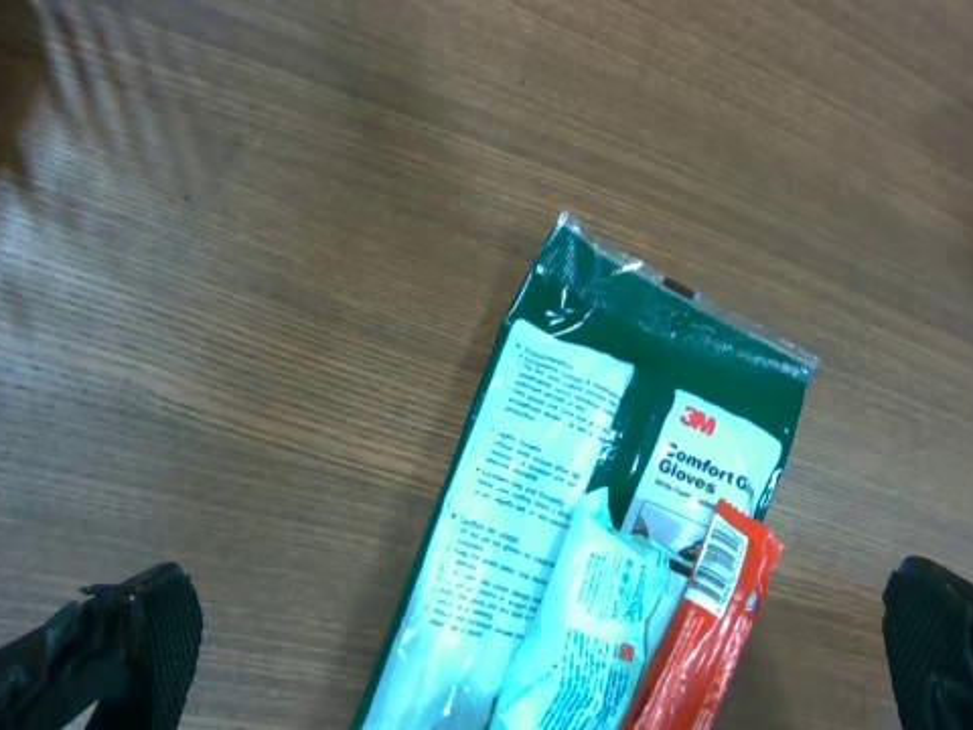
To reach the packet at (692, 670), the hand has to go right.
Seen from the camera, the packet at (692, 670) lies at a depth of 217mm.
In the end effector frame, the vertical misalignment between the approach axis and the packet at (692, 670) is 114mm down.
